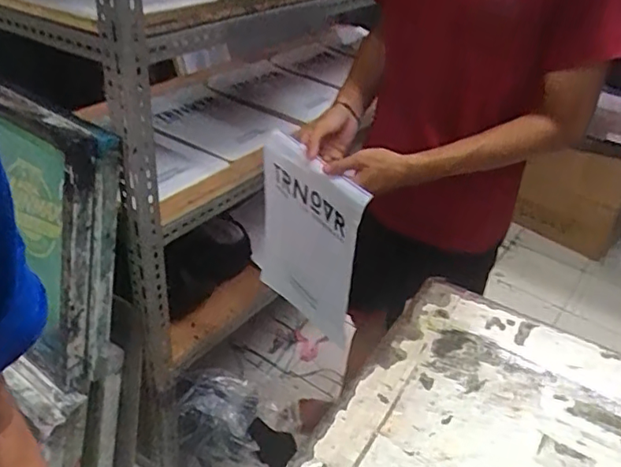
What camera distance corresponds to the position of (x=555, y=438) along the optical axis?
2.199ft

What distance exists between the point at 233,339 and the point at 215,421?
478 millimetres

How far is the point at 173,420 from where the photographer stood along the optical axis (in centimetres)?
133.1

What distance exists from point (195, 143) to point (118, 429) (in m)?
0.649

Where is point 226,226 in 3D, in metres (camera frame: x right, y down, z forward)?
(-0.209, -0.017, 1.412)

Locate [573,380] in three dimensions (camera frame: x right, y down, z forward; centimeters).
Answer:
(34.7, 19.4, 74.7)

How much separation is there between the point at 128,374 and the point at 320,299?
48.4 centimetres

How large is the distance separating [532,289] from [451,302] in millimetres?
1406

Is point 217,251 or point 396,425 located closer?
point 396,425

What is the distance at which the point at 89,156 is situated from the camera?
2.924 feet

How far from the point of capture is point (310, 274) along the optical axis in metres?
0.982

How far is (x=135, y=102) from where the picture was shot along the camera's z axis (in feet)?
2.836

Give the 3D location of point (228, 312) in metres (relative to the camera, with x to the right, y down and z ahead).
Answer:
(-0.193, 0.187, 1.339)

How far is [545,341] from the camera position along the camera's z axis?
2.653ft

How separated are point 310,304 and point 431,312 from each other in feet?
0.873

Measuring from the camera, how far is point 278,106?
5.034ft

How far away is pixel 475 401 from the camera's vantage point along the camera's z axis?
0.709 m

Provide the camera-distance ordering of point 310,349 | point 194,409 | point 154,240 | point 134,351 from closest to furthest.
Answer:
point 154,240, point 134,351, point 194,409, point 310,349

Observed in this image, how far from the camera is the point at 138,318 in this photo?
1.131 meters

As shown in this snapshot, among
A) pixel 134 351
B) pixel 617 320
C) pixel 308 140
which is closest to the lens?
pixel 308 140

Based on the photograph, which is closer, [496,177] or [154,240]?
[496,177]

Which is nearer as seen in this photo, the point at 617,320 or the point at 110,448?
the point at 110,448

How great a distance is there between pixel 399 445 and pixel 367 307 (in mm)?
494
